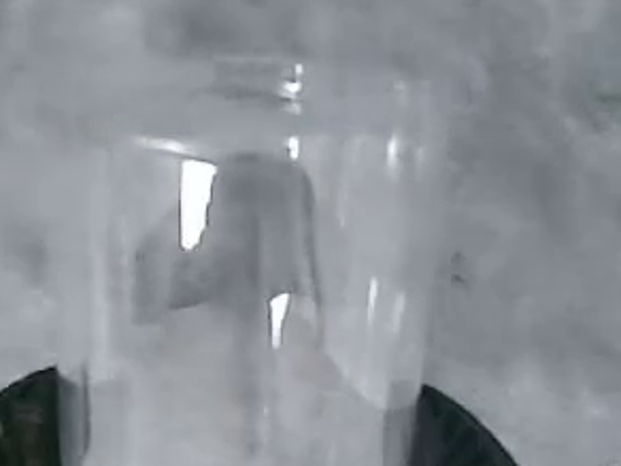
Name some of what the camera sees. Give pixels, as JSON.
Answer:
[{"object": "clear bottle", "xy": [245, 252]}]

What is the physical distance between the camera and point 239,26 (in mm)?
122

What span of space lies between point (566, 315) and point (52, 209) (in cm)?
7.2

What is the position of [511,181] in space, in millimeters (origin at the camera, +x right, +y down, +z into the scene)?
(26, -7, 129)

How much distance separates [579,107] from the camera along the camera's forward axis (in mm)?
128

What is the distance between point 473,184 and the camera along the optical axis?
0.422 ft

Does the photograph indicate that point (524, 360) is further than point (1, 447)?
Yes

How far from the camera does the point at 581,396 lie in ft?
0.46

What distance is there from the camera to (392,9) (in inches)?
4.84

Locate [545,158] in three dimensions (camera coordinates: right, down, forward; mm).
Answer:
(31, -10, 129)

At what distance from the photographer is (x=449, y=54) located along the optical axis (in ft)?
0.41

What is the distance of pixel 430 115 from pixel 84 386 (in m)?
0.06

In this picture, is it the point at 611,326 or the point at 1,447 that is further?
the point at 611,326

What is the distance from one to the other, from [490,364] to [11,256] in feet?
0.22

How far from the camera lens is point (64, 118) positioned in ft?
0.40

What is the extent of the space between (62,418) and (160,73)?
46 mm

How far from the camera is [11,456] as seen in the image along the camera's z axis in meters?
0.11
